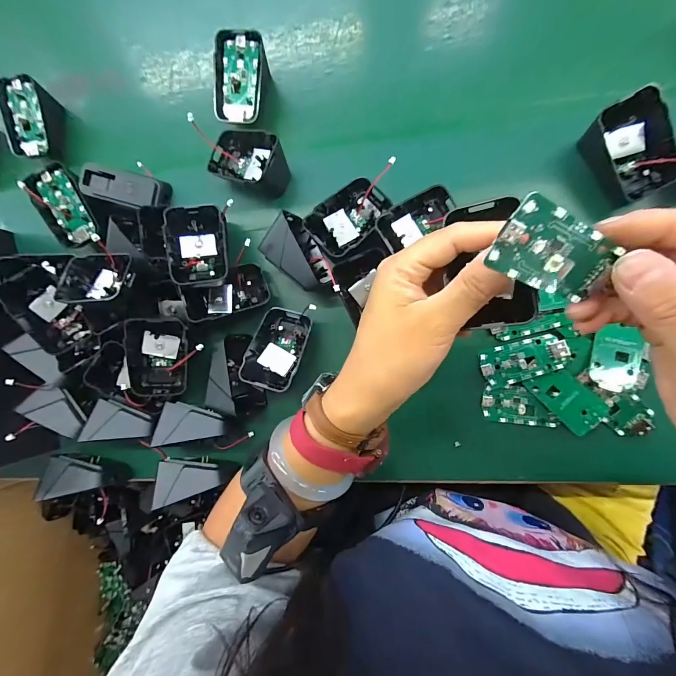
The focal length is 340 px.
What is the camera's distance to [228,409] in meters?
0.27

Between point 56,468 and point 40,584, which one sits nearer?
point 56,468

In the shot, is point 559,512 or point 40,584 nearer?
point 559,512

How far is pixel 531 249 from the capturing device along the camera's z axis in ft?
0.47

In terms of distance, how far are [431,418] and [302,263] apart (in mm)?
175

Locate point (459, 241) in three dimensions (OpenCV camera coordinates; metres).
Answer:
(0.063, -0.050, 0.175)

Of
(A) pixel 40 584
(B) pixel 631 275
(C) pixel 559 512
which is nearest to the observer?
(B) pixel 631 275

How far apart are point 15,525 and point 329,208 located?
2.119 feet

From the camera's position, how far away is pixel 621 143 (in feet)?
0.82

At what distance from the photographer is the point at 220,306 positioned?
29.7 cm

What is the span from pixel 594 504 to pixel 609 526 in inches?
1.00

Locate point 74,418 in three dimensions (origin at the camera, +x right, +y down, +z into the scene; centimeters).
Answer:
(-23.6, 7.2, 30.3)

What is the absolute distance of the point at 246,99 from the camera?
304 mm

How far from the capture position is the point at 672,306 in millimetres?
132

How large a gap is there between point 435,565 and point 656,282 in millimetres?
176

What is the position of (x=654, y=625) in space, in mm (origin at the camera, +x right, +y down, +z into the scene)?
(156, 142, 167)

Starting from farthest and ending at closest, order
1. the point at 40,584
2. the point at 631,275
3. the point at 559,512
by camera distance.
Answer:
the point at 40,584
the point at 559,512
the point at 631,275

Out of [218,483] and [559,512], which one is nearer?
[218,483]

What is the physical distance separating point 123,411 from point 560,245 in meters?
0.34

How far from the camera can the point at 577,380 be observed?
0.26 meters

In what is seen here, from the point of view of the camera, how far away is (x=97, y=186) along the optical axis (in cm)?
30.5

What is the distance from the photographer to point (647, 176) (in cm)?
25.6

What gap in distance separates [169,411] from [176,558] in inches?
4.43
